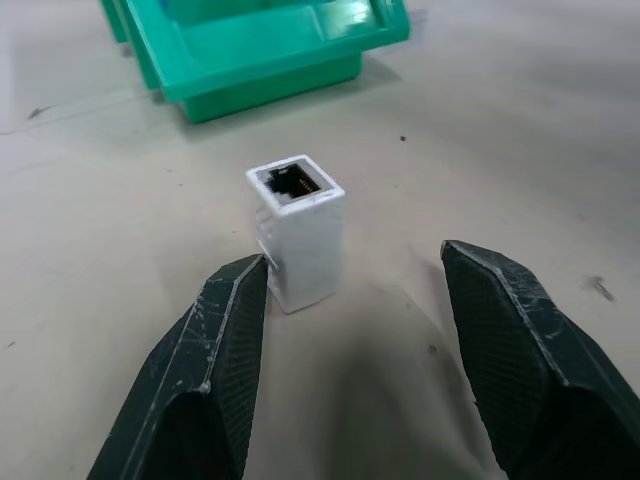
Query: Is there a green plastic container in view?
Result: Yes, at the top.
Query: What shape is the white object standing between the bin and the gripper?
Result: A rectangular block.
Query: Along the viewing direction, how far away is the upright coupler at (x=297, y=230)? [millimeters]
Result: Approx. 90 mm.
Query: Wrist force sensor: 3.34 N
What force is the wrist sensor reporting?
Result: 3.34 N
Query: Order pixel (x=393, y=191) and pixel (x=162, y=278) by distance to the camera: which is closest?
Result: Pixel (x=162, y=278).
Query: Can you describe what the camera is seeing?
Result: A small white piece with a socket opening on top stands on a pale, slightly marked surface. Two dark gripper fingers reach in from the bottom of the view, and part of a green plastic bin is visible at the top.
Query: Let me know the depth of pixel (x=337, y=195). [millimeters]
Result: Approx. 90 mm.
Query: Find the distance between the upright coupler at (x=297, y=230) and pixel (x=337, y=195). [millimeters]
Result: Approx. 12 mm.
